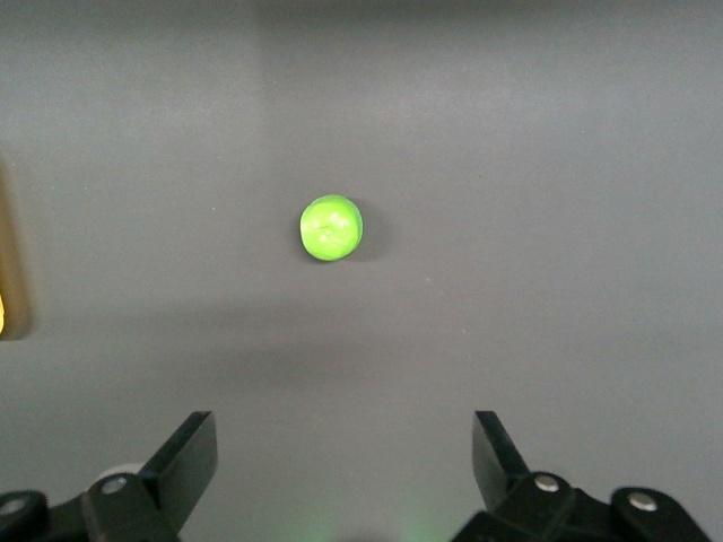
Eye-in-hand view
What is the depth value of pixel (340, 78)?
20.6 in.
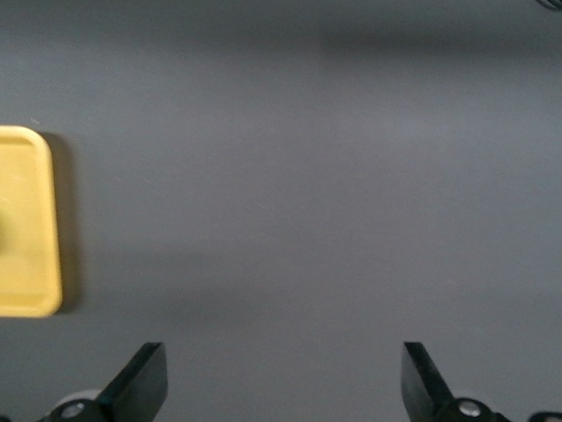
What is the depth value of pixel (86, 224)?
23.1 in.
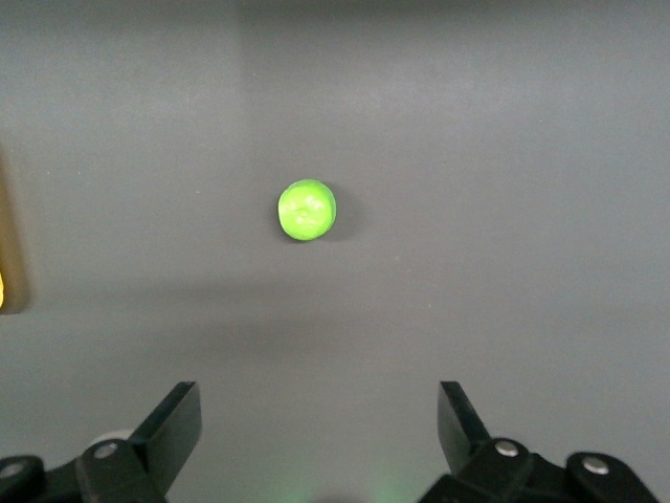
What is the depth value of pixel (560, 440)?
25.5 in.
